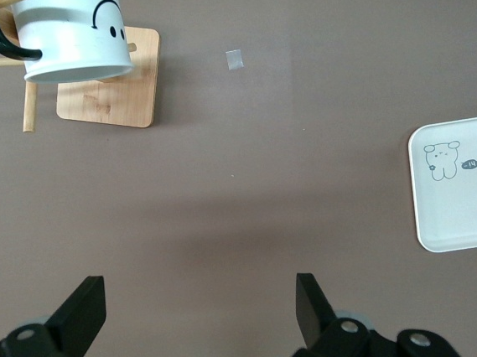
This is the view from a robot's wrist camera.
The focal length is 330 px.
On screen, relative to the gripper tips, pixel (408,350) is lower.
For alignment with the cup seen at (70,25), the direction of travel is left.
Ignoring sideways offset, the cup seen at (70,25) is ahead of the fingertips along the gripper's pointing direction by 11 cm.
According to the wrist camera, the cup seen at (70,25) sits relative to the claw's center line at 16 cm up.
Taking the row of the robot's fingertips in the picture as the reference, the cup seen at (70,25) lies above it.
